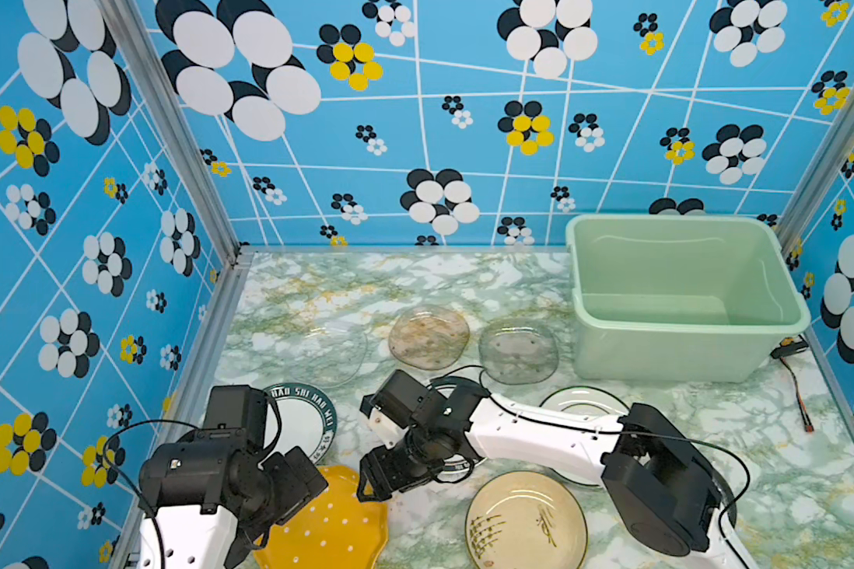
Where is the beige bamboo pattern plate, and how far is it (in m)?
(526, 532), 0.855 m
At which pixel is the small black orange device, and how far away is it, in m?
(788, 347), 1.054 m
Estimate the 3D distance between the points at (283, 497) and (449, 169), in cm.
69.9
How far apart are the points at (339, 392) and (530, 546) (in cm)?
41.3
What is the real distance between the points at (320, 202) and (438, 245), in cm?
26.7
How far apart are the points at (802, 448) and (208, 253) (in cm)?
117.5
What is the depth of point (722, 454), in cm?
93.8
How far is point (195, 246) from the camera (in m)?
1.141
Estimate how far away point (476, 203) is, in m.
1.187
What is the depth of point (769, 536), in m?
0.853
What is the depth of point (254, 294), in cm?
115.5
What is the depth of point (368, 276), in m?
1.183
